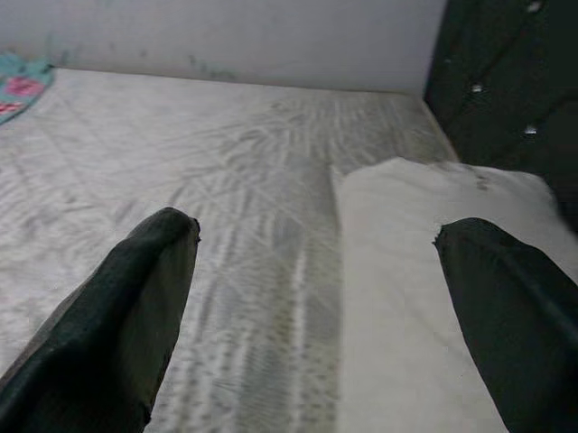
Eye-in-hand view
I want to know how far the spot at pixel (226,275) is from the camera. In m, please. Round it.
Maybe 0.59 metres.
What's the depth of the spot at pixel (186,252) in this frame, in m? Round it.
The depth is 0.09 metres.
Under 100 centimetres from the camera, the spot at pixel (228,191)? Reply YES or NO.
YES
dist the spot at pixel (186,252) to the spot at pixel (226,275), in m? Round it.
Roughly 0.51 metres in a straight line.
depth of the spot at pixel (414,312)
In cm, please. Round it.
The depth is 38 centimetres.
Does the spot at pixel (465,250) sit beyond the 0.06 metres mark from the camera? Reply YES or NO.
YES
